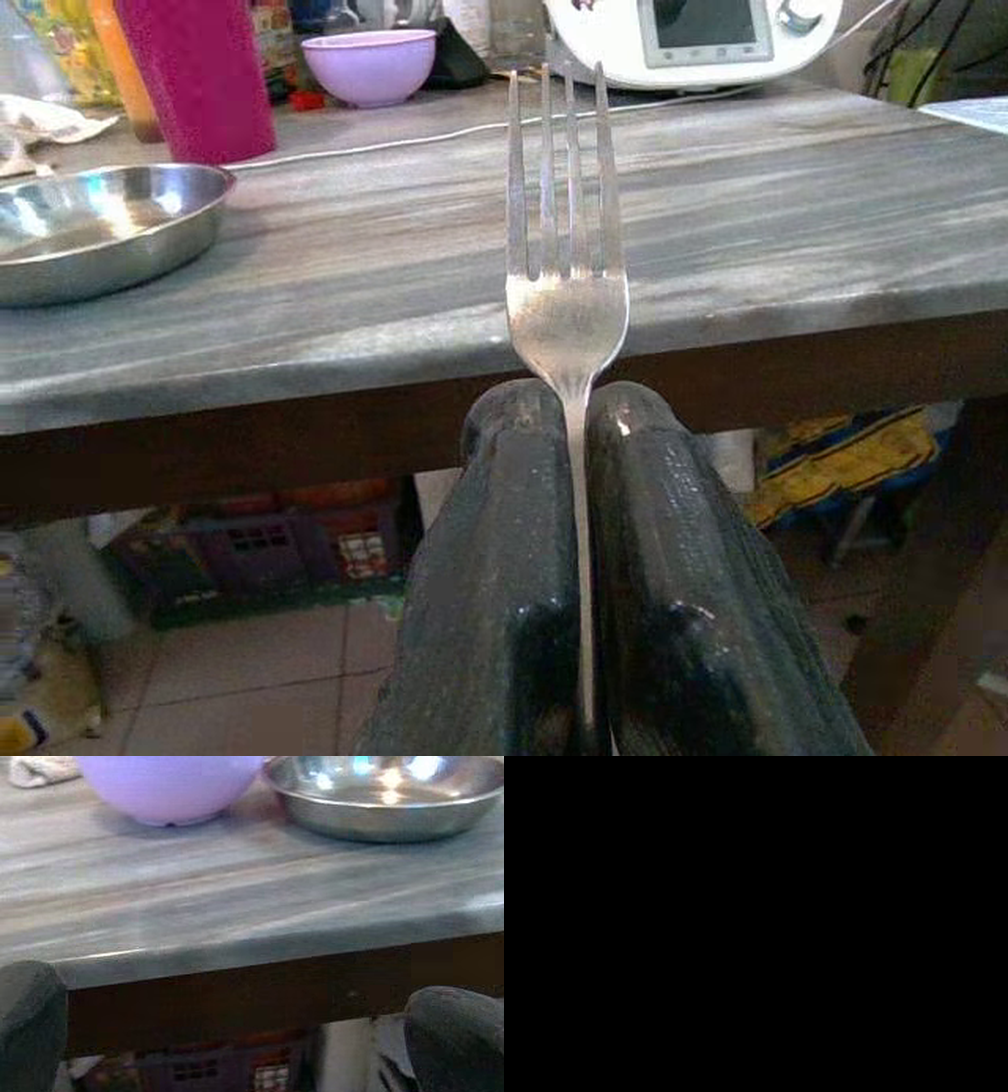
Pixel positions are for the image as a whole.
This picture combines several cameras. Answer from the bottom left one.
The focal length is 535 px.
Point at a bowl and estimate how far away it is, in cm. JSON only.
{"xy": [169, 758], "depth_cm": 30.9}
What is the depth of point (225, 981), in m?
0.251
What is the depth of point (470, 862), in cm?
29.6
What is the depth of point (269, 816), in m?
0.368
